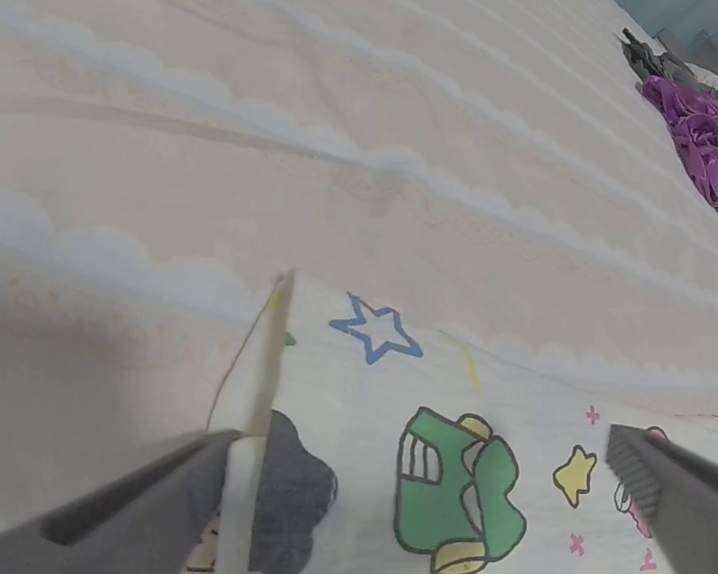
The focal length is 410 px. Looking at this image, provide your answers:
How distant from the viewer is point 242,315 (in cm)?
11.7

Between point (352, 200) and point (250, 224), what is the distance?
41mm

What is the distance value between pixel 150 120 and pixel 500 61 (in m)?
0.246

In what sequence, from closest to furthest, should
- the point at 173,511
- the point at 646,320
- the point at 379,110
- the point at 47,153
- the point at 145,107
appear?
the point at 173,511, the point at 47,153, the point at 145,107, the point at 379,110, the point at 646,320

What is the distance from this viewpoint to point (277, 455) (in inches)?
3.63

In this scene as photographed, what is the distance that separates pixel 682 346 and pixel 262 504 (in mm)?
275

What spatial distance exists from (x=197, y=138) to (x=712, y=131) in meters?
0.664

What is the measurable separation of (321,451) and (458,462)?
0.133ft

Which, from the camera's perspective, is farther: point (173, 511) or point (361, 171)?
point (361, 171)

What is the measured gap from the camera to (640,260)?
24.0 cm

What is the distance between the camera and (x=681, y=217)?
1.067ft

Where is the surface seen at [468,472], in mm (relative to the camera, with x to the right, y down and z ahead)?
(30, 54, 112)

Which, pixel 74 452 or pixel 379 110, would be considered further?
pixel 379 110

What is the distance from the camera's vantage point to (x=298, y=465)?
93 mm

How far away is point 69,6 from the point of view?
0.124 m

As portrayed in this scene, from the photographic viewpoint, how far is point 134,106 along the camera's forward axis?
124 millimetres

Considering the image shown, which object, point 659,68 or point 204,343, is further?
point 659,68

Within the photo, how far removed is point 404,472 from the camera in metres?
0.105

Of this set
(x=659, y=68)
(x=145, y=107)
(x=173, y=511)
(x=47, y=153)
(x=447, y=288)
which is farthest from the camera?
(x=659, y=68)

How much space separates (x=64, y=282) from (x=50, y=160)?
40mm

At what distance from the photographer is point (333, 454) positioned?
0.100m

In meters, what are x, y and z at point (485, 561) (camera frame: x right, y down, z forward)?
(0.033, 0.079, 0.102)

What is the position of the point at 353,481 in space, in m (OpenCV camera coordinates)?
(-0.002, 0.049, 0.099)
